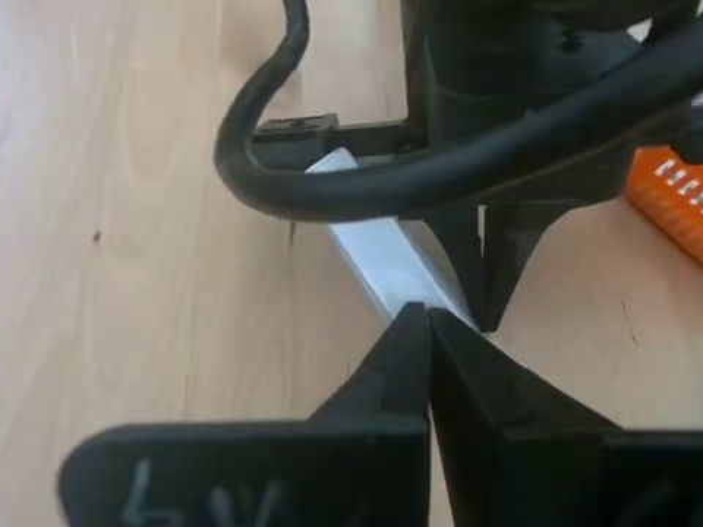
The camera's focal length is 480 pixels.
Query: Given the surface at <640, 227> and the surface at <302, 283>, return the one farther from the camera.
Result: the surface at <640, 227>
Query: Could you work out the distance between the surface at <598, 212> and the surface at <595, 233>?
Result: 1.2cm
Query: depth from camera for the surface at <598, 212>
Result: 22.4cm
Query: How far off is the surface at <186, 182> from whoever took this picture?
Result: 20.1cm
